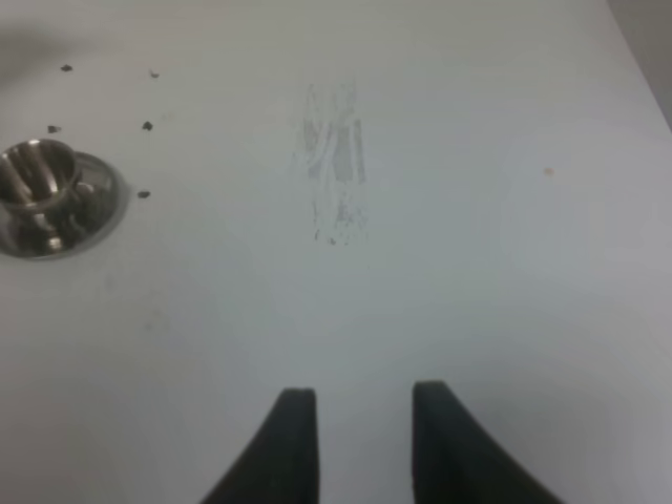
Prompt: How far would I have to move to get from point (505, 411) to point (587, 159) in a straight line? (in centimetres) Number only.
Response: 21.5

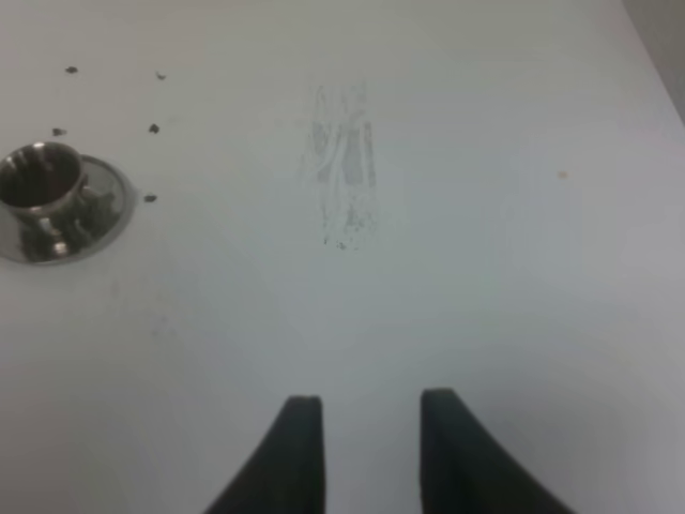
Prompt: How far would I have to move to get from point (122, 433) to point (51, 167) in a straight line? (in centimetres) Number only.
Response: 38.1

